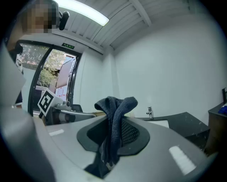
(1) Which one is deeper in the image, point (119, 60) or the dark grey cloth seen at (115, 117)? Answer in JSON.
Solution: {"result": "point (119, 60)"}
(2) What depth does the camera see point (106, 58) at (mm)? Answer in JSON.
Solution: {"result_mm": 1367}
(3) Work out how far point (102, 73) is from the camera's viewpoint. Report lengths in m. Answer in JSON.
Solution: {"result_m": 1.344}
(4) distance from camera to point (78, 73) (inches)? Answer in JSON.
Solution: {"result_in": 36.3}
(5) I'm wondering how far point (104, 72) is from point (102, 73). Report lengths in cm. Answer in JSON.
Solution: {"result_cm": 8.7}
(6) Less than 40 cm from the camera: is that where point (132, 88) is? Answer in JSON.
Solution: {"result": false}
